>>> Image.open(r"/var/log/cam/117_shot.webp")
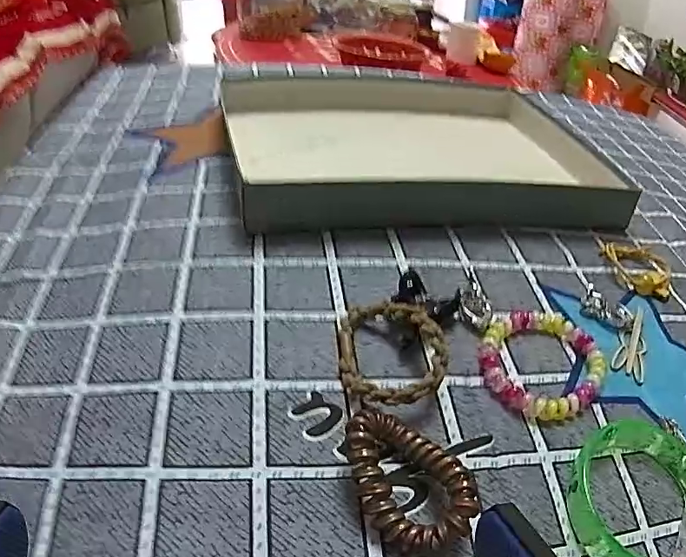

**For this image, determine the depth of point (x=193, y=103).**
The depth is 0.484 metres.

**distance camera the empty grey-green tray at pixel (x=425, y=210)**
Roughly 0.321 metres from the viewpoint.

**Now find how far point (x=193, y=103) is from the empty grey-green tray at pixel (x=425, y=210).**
About 0.281 metres apart.

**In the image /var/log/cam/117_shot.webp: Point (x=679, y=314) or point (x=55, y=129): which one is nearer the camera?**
Pretty sure it's point (x=679, y=314).

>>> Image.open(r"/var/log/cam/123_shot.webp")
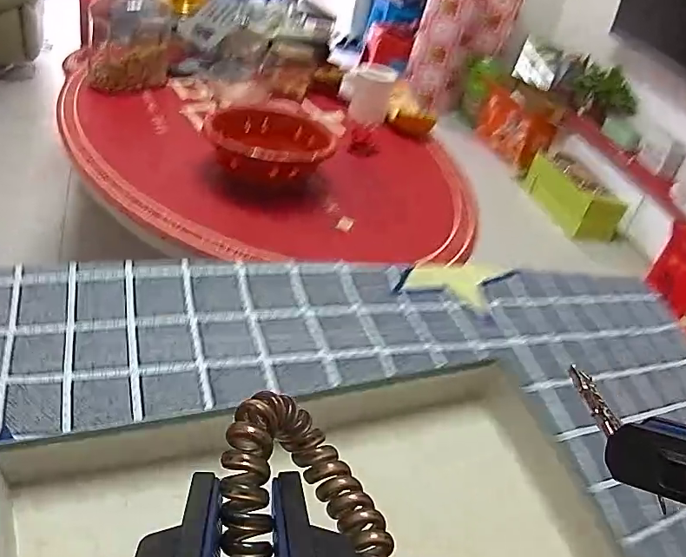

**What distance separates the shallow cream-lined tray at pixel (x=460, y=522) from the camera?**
That's 0.259 metres.

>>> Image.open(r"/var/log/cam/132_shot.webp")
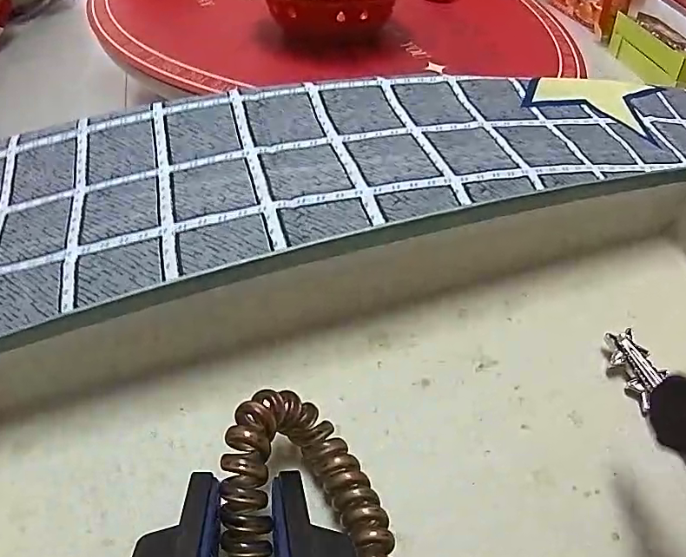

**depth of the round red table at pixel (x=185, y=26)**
Depth: 0.617 metres.

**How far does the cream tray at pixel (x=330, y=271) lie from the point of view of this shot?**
Approximately 0.151 metres.

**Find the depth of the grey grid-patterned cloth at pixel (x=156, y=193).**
I'd say 0.214 metres.

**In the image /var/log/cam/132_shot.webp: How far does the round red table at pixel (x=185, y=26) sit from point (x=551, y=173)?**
About 0.556 metres apart.

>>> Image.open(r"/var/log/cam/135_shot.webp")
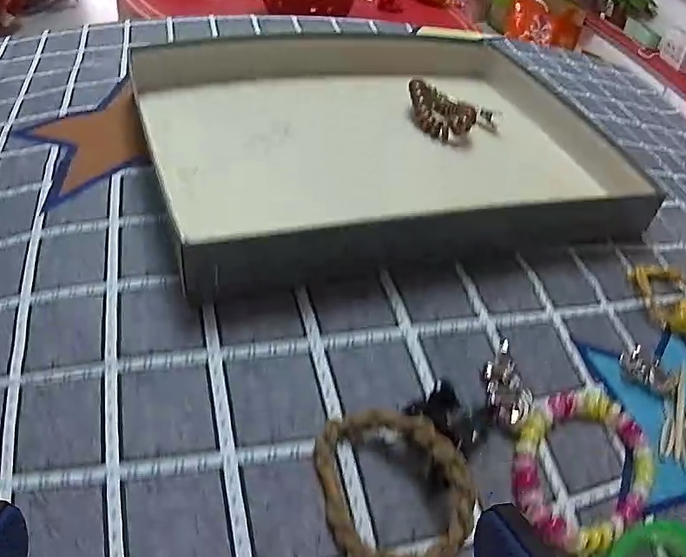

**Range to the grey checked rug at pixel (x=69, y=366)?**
Estimated at 0.180 metres.

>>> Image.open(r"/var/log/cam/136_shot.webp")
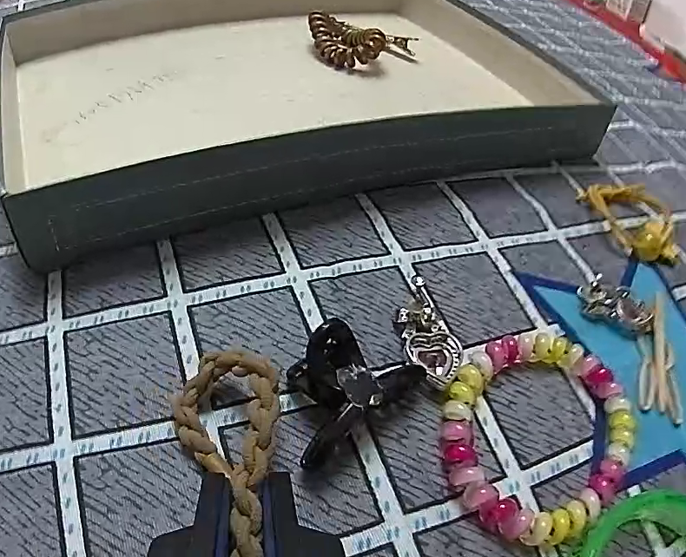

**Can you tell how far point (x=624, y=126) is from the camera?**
Roughly 0.326 metres.

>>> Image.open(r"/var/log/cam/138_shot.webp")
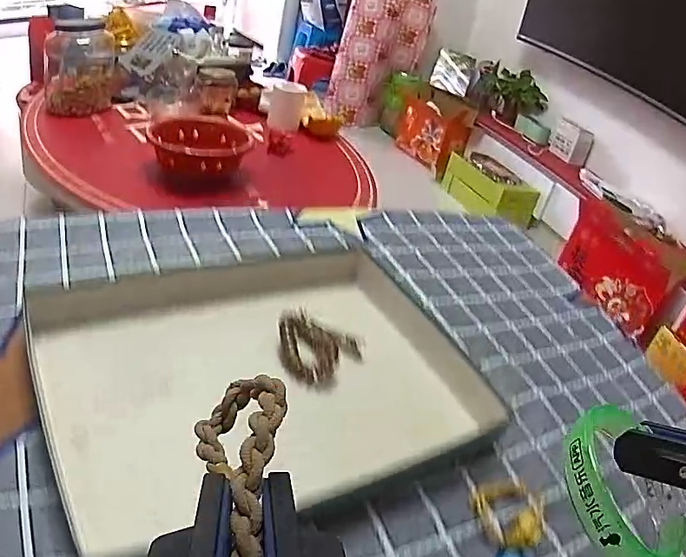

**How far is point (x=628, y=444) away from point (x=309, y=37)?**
It comes to 3.282 metres.

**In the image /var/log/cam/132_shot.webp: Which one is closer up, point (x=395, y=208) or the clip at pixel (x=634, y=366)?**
Going with the clip at pixel (x=634, y=366).

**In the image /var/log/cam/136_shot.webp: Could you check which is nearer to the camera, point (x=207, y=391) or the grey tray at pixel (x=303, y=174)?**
The closer one is point (x=207, y=391).

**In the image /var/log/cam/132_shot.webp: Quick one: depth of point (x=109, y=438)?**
0.137 metres.

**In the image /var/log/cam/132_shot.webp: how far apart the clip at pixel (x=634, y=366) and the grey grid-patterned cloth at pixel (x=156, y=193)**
roughly 0.194 metres

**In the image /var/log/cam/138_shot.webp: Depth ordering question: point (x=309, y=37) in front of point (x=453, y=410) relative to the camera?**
No.

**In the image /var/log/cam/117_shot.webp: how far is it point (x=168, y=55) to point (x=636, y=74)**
Just about 2.342 metres.

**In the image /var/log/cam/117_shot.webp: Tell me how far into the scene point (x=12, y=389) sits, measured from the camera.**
Maybe 0.200 metres.

